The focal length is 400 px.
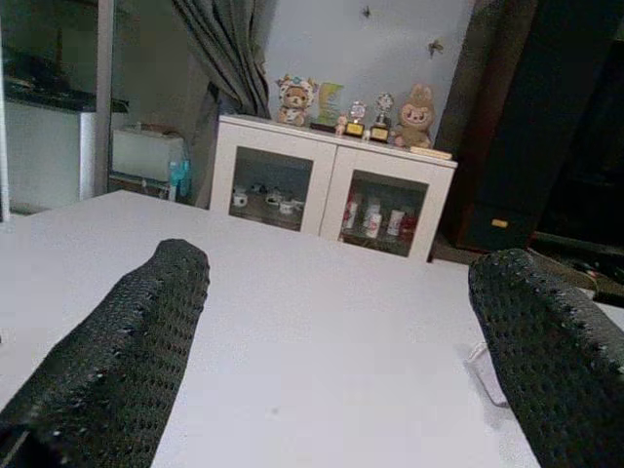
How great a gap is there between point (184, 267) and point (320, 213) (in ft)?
3.426

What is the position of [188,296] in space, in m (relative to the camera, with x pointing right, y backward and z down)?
(-0.027, -0.088, 0.015)

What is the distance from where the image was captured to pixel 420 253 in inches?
45.87

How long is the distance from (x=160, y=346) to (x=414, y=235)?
1.124m

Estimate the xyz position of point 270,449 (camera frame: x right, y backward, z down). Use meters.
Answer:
(-0.029, -0.281, 0.159)

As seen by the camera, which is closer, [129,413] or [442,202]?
[129,413]

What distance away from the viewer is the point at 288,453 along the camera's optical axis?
0.280 m

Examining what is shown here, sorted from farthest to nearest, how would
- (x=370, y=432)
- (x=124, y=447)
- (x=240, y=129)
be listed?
(x=240, y=129)
(x=370, y=432)
(x=124, y=447)

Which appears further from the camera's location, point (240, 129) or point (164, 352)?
point (240, 129)

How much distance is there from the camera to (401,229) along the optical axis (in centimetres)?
119.1

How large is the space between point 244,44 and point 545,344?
131.1cm

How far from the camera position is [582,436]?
65 millimetres

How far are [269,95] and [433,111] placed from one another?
544 mm

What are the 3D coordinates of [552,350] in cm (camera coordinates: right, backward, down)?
(4.4, -7.1, 2.2)

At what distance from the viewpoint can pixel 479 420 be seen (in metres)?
0.352

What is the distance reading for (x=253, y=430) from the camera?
11.56 inches

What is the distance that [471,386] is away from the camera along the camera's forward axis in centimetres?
39.7

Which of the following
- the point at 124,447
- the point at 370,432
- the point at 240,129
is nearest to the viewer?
the point at 124,447

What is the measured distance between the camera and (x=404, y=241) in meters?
1.189

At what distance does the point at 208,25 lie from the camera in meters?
1.199

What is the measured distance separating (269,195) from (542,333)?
3.534 feet

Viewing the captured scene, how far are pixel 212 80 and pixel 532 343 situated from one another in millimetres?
1339

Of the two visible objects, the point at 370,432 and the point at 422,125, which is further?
the point at 422,125
